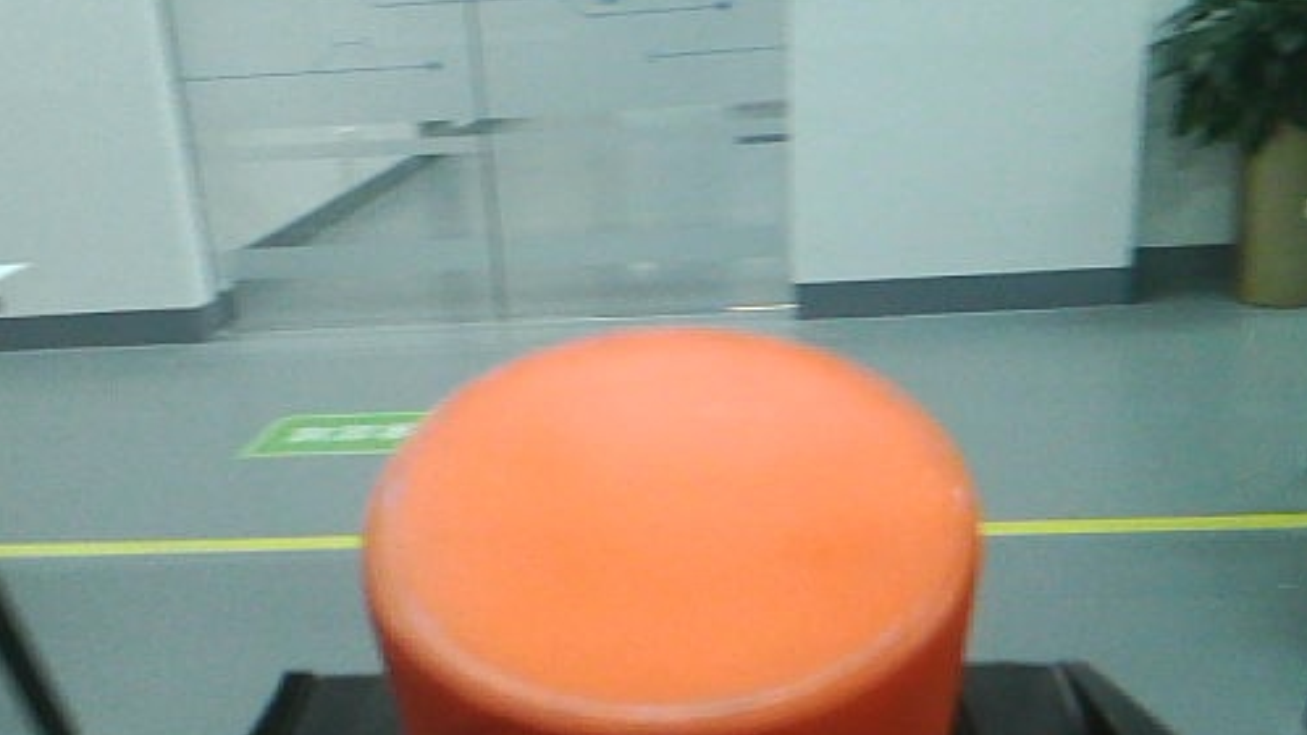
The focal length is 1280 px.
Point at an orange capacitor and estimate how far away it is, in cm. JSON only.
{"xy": [670, 654], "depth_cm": 7.9}
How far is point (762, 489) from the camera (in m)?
0.090
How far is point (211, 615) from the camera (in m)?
2.282
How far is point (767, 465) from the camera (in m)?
0.091
